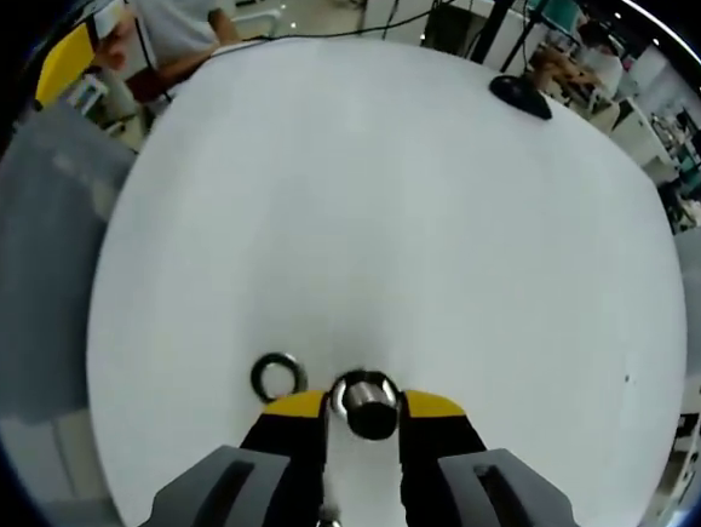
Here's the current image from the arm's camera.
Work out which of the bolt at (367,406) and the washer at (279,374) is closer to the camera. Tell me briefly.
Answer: Should be the bolt.
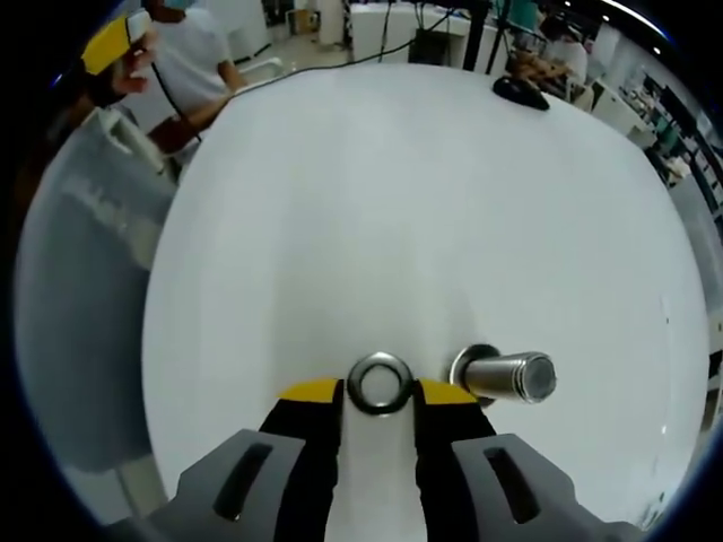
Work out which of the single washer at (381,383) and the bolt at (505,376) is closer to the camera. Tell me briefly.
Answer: Should be the bolt.
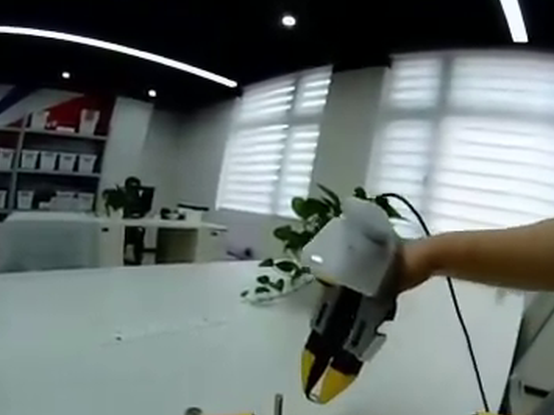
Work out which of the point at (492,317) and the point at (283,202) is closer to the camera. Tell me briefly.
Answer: Should be the point at (492,317).
